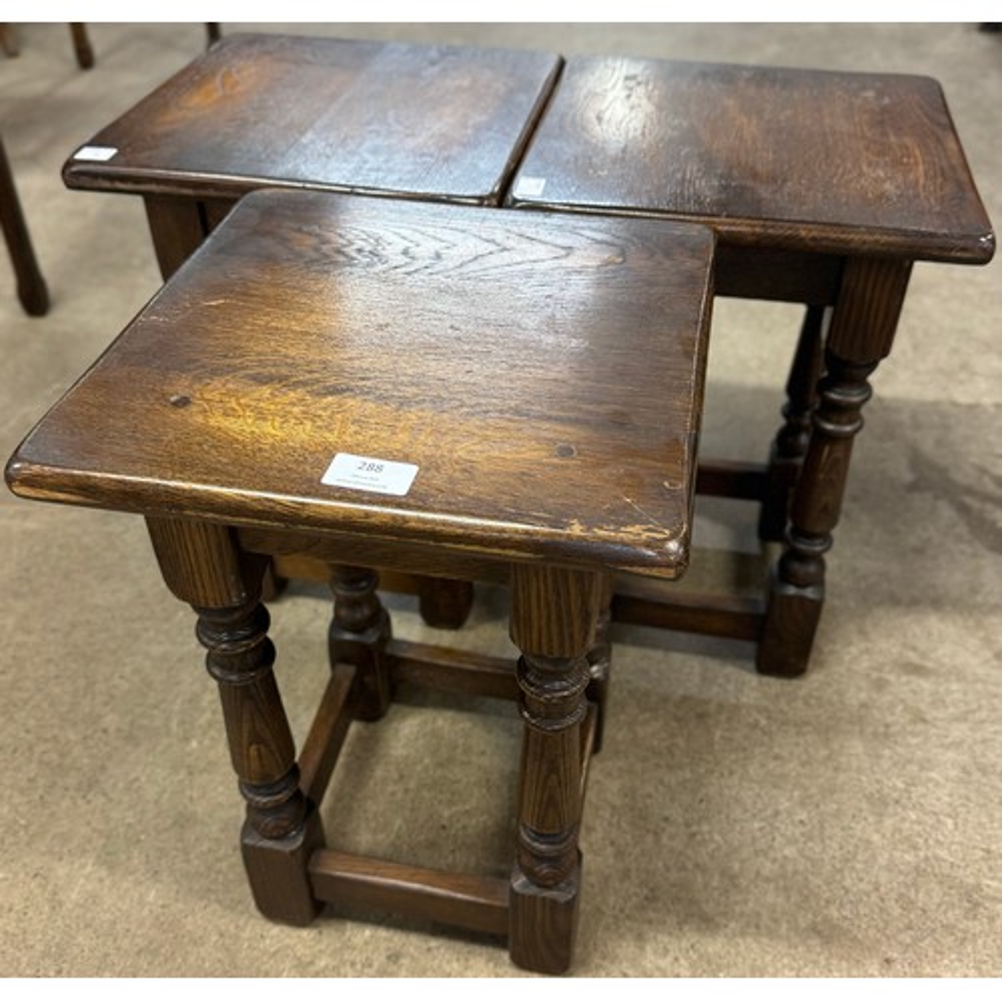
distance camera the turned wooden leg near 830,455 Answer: 1.4m
